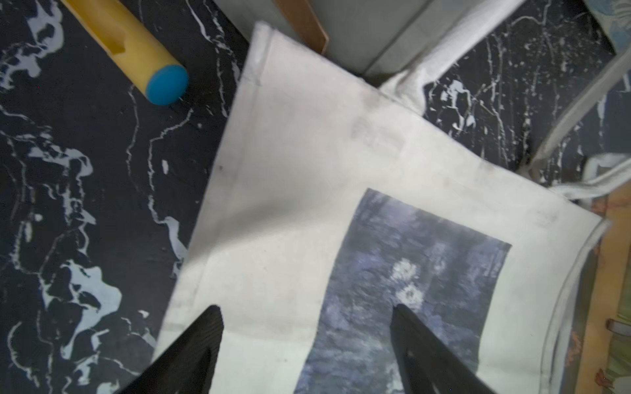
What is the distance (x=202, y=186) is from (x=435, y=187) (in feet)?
0.56

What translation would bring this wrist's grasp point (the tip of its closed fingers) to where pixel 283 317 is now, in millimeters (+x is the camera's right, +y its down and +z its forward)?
(-18, 32, 60)

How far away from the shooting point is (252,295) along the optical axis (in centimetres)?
14.7

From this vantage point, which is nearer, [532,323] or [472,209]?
[472,209]

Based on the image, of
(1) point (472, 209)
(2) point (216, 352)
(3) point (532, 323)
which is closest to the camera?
(2) point (216, 352)

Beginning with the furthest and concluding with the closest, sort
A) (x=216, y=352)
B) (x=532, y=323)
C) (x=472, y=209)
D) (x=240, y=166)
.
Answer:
(x=532, y=323) → (x=472, y=209) → (x=240, y=166) → (x=216, y=352)

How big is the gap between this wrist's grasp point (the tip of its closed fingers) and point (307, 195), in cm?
7.0

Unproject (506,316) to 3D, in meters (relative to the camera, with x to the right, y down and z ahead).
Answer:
(0.186, 0.109, 0.207)

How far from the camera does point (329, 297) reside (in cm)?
16.3

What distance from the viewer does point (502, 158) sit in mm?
204

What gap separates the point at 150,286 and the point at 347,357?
0.15m

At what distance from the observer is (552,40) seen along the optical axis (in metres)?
0.21

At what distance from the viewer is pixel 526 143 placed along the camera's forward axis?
0.690 feet

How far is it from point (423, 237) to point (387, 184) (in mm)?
56

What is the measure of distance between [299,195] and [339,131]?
0.05 meters

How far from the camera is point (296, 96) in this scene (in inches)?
5.15

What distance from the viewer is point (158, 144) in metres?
0.14

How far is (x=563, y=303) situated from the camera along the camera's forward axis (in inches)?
9.09

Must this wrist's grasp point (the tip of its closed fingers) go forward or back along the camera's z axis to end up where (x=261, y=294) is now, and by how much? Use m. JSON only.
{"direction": "forward", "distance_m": 0.053}

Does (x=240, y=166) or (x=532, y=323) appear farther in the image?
(x=532, y=323)

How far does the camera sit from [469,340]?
0.20 metres

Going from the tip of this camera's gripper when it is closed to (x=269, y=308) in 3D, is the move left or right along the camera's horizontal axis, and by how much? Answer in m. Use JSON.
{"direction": "left", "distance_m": 0.027}

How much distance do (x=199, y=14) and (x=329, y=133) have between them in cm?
10.9

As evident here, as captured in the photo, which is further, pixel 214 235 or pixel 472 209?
pixel 472 209

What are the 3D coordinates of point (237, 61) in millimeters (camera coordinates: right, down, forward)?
(-47, -82, 147)

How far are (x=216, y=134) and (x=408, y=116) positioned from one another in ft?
0.42

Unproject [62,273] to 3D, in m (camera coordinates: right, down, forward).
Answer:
(-0.150, 0.046, 0.134)
